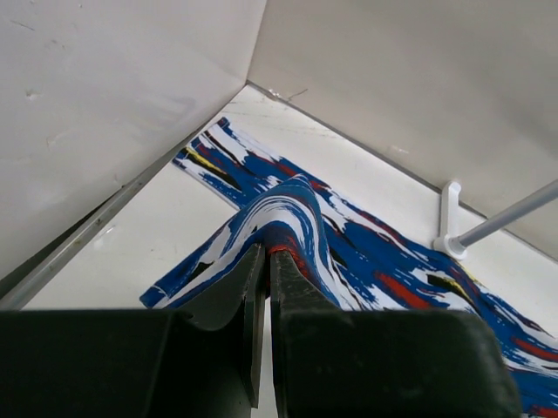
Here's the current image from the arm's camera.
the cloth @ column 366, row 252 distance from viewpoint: 60 centimetres.
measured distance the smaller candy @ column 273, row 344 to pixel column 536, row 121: Can't see any smaller candy.
